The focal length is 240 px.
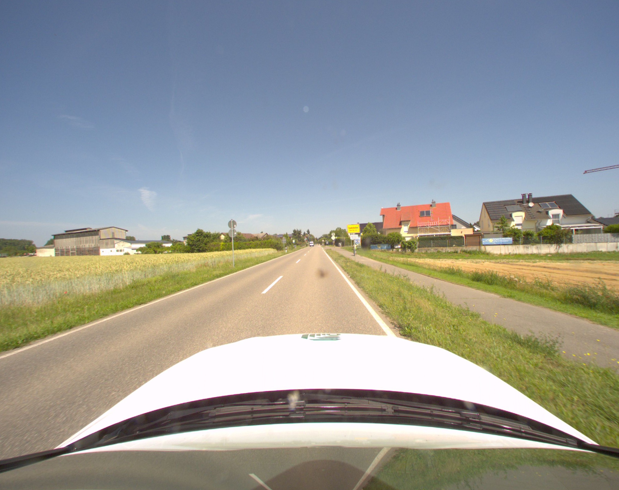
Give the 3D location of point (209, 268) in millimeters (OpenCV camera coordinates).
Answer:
(-6638, 1544, 16323)

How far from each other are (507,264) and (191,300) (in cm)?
2667

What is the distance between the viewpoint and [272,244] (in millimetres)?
56541

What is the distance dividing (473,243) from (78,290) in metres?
47.0

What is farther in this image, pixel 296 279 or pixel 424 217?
pixel 424 217

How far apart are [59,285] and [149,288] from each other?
2.49 metres

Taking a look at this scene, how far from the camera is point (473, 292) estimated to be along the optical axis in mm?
8708

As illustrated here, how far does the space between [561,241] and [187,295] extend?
161 feet

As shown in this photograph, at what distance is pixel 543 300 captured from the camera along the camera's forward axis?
7122 millimetres

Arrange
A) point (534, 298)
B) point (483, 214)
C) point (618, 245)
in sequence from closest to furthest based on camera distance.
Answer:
point (534, 298) < point (618, 245) < point (483, 214)

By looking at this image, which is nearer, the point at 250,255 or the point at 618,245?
the point at 250,255

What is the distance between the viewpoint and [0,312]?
5815 millimetres

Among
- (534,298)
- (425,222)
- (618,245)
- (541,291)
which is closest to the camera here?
(534,298)

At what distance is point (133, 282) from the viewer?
10.9m

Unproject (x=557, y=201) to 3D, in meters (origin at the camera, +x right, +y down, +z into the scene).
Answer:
(48.52, -8.30, 45.28)

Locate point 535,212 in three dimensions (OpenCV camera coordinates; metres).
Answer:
(43.74, -6.28, 44.98)

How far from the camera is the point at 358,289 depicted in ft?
26.1

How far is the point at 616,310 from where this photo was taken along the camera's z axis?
5754 mm

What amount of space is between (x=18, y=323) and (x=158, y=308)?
101 inches

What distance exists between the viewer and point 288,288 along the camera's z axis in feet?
27.7

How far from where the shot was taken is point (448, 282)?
10899 mm

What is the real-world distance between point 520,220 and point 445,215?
1292 centimetres

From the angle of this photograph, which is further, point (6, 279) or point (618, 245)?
point (618, 245)
